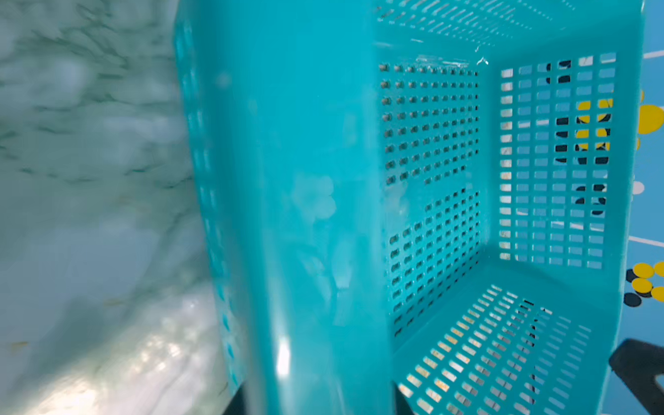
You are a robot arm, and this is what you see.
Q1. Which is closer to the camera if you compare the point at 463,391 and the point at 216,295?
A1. The point at 216,295

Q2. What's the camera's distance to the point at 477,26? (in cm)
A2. 22.5 cm

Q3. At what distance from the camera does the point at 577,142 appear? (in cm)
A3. 28.2 cm

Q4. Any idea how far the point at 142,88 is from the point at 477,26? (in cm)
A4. 20.9 cm

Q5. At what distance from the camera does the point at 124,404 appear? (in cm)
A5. 11.2 cm

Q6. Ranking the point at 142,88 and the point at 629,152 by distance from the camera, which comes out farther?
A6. The point at 629,152

